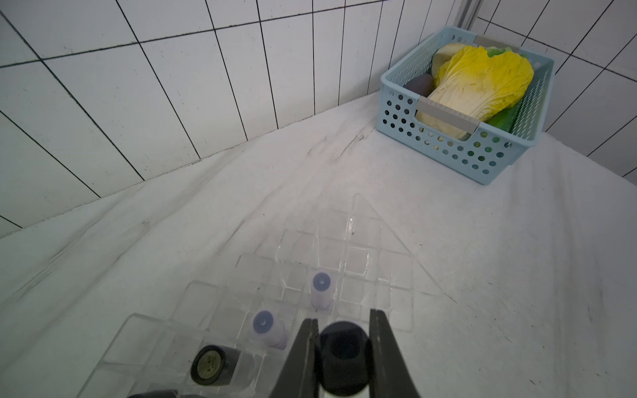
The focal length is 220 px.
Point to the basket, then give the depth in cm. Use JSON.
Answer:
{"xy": [448, 152], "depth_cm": 31.5}

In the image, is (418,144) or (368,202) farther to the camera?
(418,144)

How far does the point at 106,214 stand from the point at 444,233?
15.69 inches

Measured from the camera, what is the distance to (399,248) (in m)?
0.256

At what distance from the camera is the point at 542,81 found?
37.3cm

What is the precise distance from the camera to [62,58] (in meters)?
0.208

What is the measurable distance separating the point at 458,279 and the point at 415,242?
5.4 cm

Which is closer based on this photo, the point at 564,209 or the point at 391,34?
the point at 564,209

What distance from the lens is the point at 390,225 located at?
0.895ft

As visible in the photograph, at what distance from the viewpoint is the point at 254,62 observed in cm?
30.8

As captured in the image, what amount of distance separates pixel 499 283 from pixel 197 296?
31.2 cm

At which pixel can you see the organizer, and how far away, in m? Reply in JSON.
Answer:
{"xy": [362, 241], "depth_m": 0.258}

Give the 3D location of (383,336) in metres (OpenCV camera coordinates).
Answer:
(0.018, 0.044, 0.077)

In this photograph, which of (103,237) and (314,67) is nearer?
(103,237)

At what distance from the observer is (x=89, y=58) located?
0.217m

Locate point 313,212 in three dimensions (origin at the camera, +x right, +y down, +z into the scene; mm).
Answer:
(-20, 14, 276)

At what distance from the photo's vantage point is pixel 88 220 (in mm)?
254

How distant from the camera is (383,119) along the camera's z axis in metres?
0.353

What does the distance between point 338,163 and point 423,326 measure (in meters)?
0.211
